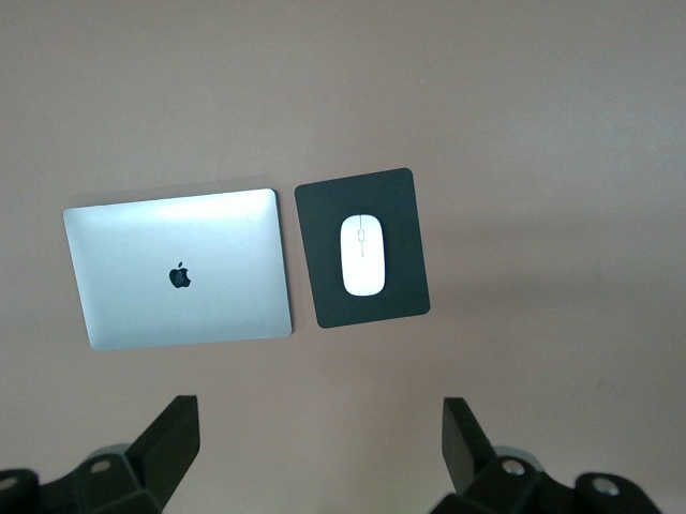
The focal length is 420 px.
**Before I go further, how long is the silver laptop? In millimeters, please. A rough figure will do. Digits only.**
306

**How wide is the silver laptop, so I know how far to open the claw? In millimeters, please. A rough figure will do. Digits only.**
211

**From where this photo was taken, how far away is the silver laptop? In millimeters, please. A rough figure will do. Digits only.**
592

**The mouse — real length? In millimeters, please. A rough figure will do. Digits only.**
113

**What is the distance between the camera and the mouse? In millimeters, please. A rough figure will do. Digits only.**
571

